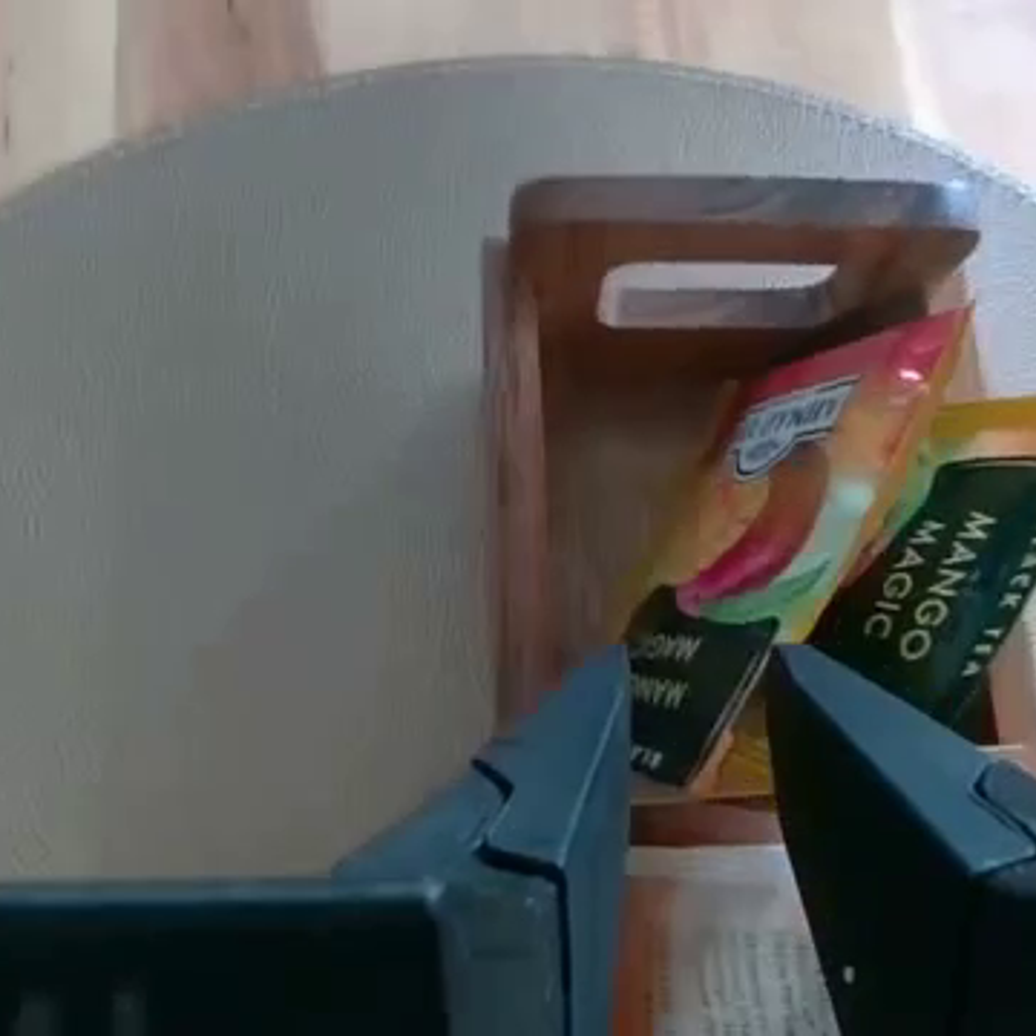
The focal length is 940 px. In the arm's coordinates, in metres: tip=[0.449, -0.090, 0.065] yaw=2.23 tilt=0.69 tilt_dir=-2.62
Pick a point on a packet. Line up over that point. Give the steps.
Packet: pixel (925, 608)
Where the gripper would land: (636, 734)
Error right in the picture ≈ 0.035 m
Error up in the picture ≈ 0.012 m
Picture right, in the arm's axes = (cos(yaw), sin(yaw)) = (cos(2.23), sin(2.23)) = (-0.612, 0.790)
Picture up, in the arm's axes = (-sin(yaw), cos(yaw)) = (-0.790, -0.612)
Move = error right × picture right + error up × picture up = 0.035 × (-0.612, 0.790) + 0.012 × (-0.790, -0.612) = (-0.031, 0.020) m
New position = tip + move = (0.449, -0.090) + (-0.031, 0.020) = (0.418, -0.070) m
Distance to move = √((-0.031)² + 0.020²) = 0.037 m
Lined up to begin with (within 0.02 m)? 0.037 ≥ 0.02, so no
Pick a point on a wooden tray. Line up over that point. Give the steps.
Wooden tray: pixel (602, 387)
Where the gripper would land: (636, 734)
Error right in the picture ≈ -0.008 m
Error up in the picture ≈ 0.065 m
Picture right, in the arm's axes = (cos(yaw), sin(yaw)) = (cos(2.23), sin(2.23)) = (-0.612, 0.790)
Picture up, in the arm's axes = (-sin(yaw), cos(yaw)) = (-0.790, -0.612)
Move = error right × picture right + error up × picture up = -0.008 × (-0.612, 0.790) + 0.065 × (-0.790, -0.612) = (-0.046, -0.046) m
New position = tip + move = (0.449, -0.090) + (-0.046, -0.046) = (0.403, -0.136) m
Distance to move = √((-0.046)² + (-0.046)²) = 0.065 m
Lined up to begin with (within 0.02 m)? 0.065 ≥ 0.02, so no
